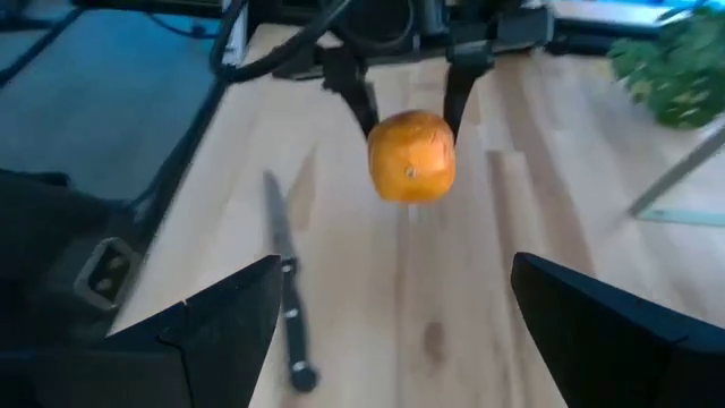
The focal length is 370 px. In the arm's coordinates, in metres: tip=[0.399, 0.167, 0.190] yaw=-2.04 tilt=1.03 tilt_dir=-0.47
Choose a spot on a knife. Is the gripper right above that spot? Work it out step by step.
Knife: at (303, 373)
Going straight down, the gripper lands at: (384, 399)
Offset right in the picture ≈ -0.058 m
Offset up in the picture ≈ 0.013 m
Picture right, in the arm's axes = (cos(yaw), sin(yaw)) = (cos(-2.04), sin(-2.04)) = (-0.452, -0.892)
Picture up, in the arm's axes = (-sin(yaw), cos(yaw)) = (0.892, -0.452)
Move = offset right × picture right + offset up × picture up = -0.058 × (-0.452, -0.892) + 0.013 × (0.892, -0.452) = (0.038, 0.046) m
New position = tip + move = (0.399, 0.167) + (0.038, 0.046) = (0.437, 0.213) m
Length of the move = √(0.038² + 0.046²) = 0.060 m
Lined up (within 0.02 m)? 0.060 ≥ 0.02, so no
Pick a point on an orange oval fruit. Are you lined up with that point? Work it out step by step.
Orange oval fruit: at (411, 149)
Going straight down, the gripper lands at: (384, 399)
Offset right in the picture ≈ 0.013 m
Offset up in the picture ≈ 0.101 m
Picture right, in the arm's axes = (cos(yaw), sin(yaw)) = (cos(-2.04), sin(-2.04)) = (-0.452, -0.892)
Picture up, in the arm's axes = (-sin(yaw), cos(yaw)) = (0.892, -0.452)
Move = offset right × picture right + offset up × picture up = 0.013 × (-0.452, -0.892) + 0.101 × (0.892, -0.452) = (0.084, -0.057) m
New position = tip + move = (0.399, 0.167) + (0.084, -0.057) = (0.483, 0.110) m
Length of the move = √(0.084² + (-0.057)²) = 0.102 m
Lined up (within 0.02 m)? 0.102 ≥ 0.02, so no
